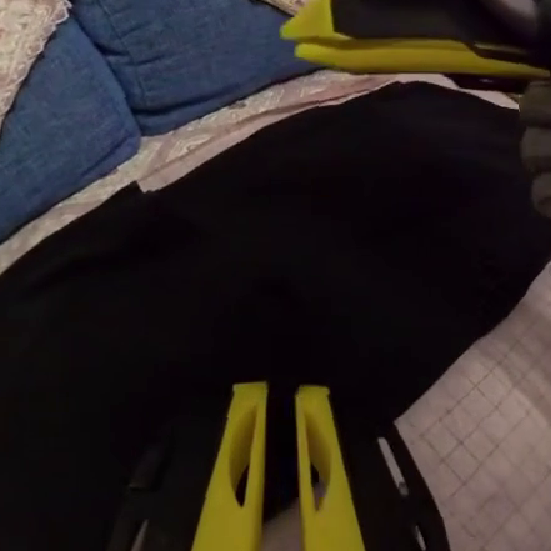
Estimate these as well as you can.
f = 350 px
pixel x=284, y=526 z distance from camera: 23 centimeters.
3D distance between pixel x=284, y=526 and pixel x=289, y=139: 50 centimeters.
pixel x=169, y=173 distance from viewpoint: 63 centimeters.
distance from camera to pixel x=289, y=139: 53 centimeters.
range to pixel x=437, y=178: 45 centimeters.
